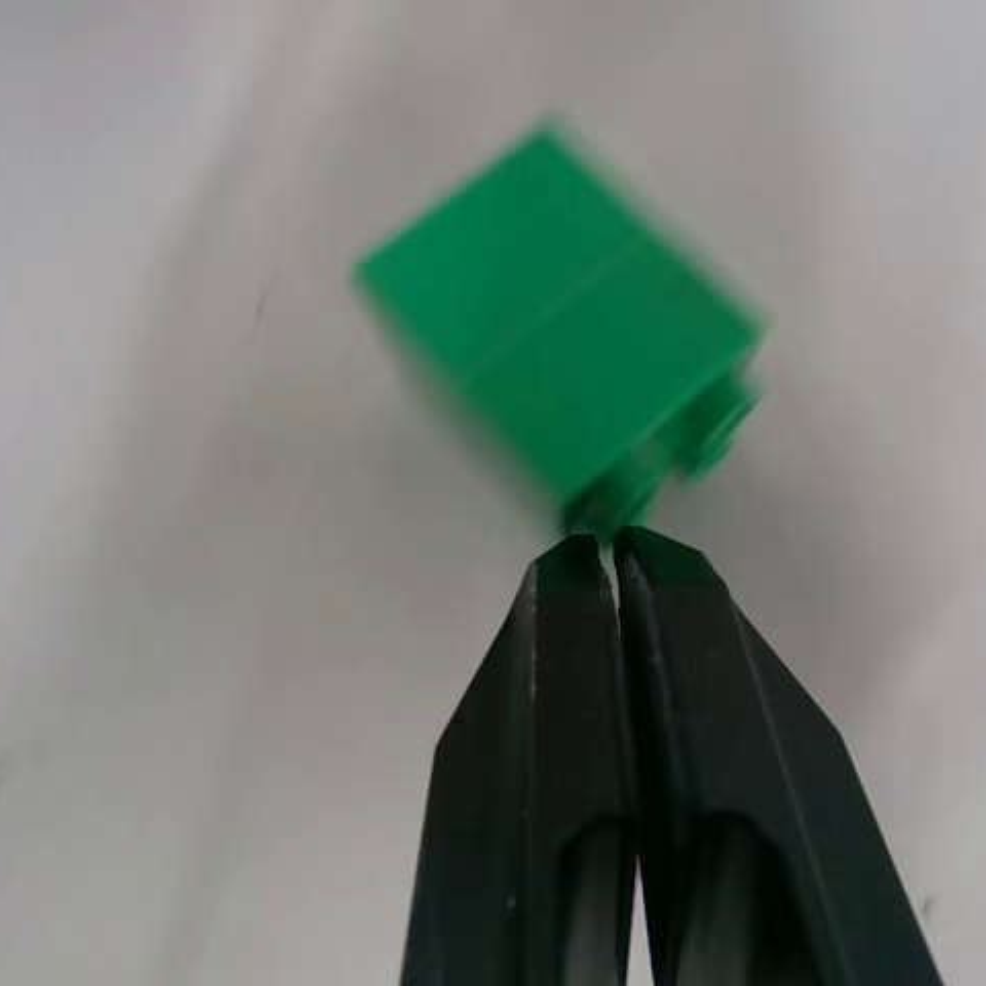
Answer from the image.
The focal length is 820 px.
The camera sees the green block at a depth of 0.09 meters.
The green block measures 0.03 meters across.
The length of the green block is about 0.05 meters.
